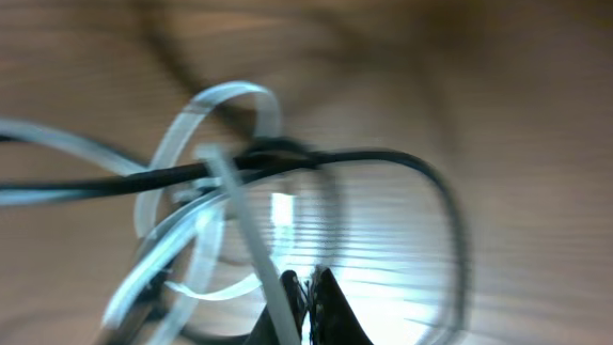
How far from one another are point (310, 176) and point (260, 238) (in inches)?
1.93

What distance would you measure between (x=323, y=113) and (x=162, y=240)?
5.19 inches

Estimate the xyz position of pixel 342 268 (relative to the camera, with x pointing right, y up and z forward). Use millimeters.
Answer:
(20, -55, 198)

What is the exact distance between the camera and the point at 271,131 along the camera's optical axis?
198 mm

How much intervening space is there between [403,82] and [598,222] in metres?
0.115

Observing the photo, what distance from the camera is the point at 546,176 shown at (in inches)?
6.71

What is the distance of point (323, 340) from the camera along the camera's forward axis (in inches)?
2.35

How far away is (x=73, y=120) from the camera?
0.744 feet

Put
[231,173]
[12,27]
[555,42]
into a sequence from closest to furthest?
[555,42]
[231,173]
[12,27]

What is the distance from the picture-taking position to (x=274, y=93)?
19.5 centimetres

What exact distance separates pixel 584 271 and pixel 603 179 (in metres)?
0.046

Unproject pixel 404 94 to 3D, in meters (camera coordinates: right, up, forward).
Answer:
(0.050, 0.040, 0.181)

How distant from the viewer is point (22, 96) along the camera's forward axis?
9.21 inches

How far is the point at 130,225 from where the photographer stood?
0.743 ft

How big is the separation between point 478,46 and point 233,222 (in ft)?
0.533

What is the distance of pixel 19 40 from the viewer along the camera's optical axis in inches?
9.02

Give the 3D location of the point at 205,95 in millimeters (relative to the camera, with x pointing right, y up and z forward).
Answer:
(-60, 46, 204)

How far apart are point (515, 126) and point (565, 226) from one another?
5.5 cm

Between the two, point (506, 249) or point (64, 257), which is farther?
point (64, 257)

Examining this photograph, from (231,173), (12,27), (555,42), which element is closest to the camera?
(555,42)

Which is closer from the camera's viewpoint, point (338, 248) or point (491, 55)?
point (491, 55)

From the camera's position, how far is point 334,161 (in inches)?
7.57
